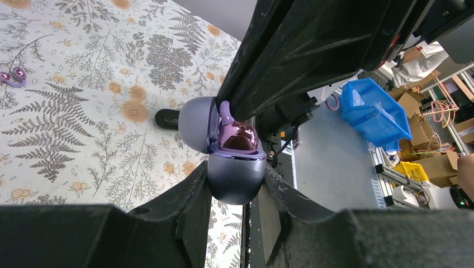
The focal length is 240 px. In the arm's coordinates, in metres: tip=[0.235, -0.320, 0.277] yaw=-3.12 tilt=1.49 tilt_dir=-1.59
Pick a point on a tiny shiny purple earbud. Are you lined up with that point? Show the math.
Tiny shiny purple earbud: pixel (237, 139)
Spot straight below the gripper: (139, 240)
Offset right in the picture ≈ -0.022 m, after correcting for the viewing angle (in raw pixels, the point is right of the landing spot)
Offset up in the picture ≈ -0.011 m, after correcting for the viewing angle (in raw pixels, the point is above the landing spot)
Picture right, in the arm's axes = (cos(yaw), sin(yaw)) = (cos(-3.12), sin(-3.12)) = (-1.000, -0.022)
Picture up, in the arm's axes = (-sin(yaw), cos(yaw)) = (0.022, -1.000)
Move = offset right × picture right + offset up × picture up = -0.022 × (-1.000, -0.022) + (-0.011) × (0.022, -1.000) = (0.022, 0.011) m
Target = tip + move = (0.235, -0.320) + (0.022, 0.011) = (0.257, -0.309) m
Length of the move = √(0.022² + 0.011²) = 0.025 m
Lined up (within 0.02 m)? 0.025 ≥ 0.02, so no
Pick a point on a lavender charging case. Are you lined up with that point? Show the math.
Lavender charging case: pixel (236, 170)
Spot straight below the gripper: (139, 240)
Offset right in the picture ≈ -0.021 m, after correcting for the viewing angle (in raw pixels, the point is right of the landing spot)
Offset up in the picture ≈ -0.024 m, after correcting for the viewing angle (in raw pixels, the point is above the landing spot)
Picture right, in the arm's axes = (cos(yaw), sin(yaw)) = (cos(-3.12), sin(-3.12)) = (-1.000, -0.022)
Picture up, in the arm's axes = (-sin(yaw), cos(yaw)) = (0.022, -1.000)
Move = offset right × picture right + offset up × picture up = -0.021 × (-1.000, -0.022) + (-0.024) × (0.022, -1.000) = (0.020, 0.024) m
Target = tip + move = (0.235, -0.320) + (0.020, 0.024) = (0.255, -0.296) m
Length of the move = √(0.020² + 0.024²) = 0.031 m
Lined up (within 0.02 m)? 0.031 ≥ 0.02, so no
